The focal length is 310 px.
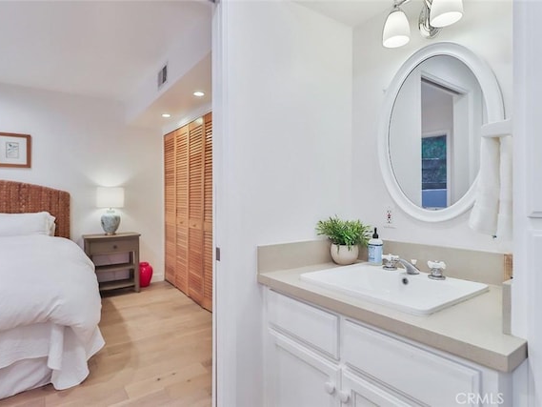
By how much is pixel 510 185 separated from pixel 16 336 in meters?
2.62

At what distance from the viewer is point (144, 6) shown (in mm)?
2014

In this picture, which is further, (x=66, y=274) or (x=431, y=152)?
(x=66, y=274)

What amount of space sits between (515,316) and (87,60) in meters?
3.47

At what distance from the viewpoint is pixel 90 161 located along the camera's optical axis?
12.9 feet

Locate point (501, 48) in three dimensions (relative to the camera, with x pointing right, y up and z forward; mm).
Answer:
(1016, 686, 1394)

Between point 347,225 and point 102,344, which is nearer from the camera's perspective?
point 347,225

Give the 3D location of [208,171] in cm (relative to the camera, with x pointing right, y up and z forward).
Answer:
(-68, 35, 330)

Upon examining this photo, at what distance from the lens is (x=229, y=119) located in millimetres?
1451

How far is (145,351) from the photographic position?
2.39 m

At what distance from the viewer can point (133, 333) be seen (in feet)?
8.89

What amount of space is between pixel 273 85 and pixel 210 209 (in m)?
1.86

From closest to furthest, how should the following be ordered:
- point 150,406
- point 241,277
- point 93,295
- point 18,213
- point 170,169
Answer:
point 241,277, point 150,406, point 93,295, point 18,213, point 170,169

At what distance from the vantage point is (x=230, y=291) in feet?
4.77

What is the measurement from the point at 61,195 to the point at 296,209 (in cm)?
338

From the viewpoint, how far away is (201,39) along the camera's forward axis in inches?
87.9

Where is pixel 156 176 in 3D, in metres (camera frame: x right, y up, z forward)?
(-1.68, 0.39, 4.43)

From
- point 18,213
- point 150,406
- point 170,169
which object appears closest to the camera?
point 150,406

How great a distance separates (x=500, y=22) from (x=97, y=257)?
4446 millimetres

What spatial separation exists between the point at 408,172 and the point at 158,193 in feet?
11.9

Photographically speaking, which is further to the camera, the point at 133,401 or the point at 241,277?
the point at 133,401

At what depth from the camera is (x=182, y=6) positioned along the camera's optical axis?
2.04 m

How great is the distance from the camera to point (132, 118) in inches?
151
